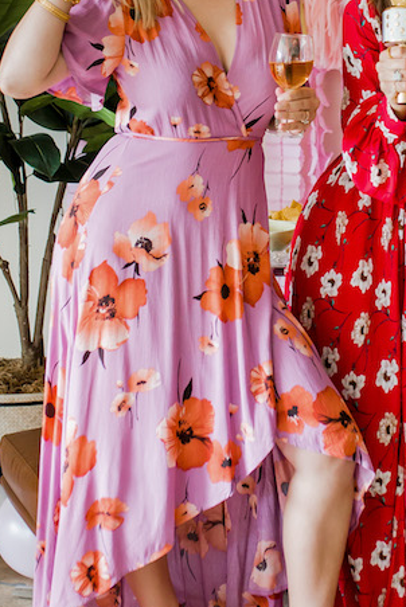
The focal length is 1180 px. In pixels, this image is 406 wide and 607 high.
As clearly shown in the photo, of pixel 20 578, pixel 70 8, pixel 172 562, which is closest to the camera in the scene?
pixel 70 8

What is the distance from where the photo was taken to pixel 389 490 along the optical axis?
249cm

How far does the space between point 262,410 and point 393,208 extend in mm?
518

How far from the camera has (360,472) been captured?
7.84 feet

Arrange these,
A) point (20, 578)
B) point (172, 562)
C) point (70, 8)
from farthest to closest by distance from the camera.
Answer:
point (20, 578) > point (172, 562) > point (70, 8)

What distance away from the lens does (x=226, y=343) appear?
2.33m

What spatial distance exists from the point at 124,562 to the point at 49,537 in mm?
191

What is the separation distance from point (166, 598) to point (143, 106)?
995 millimetres

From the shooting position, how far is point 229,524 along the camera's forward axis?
2636 millimetres

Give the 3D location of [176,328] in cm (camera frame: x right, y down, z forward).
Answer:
(-5, 5, 231)

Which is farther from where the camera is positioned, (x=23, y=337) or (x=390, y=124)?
(x=23, y=337)

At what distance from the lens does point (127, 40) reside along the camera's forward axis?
2.28 meters

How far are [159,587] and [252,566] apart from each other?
9.9 inches

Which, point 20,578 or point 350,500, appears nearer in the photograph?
point 350,500

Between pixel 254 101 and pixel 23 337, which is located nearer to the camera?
pixel 254 101

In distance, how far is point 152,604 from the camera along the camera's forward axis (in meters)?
2.49

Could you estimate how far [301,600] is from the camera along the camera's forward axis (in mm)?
2401

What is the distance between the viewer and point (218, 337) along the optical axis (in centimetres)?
232

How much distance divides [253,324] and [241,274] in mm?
101

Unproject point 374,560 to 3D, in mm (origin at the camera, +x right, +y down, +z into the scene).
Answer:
(357, 528, 2515)

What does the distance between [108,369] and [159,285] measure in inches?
7.4

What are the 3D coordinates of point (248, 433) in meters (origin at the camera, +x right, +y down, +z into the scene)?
(0.09, 0.25, 2.34)

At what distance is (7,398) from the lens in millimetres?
3475
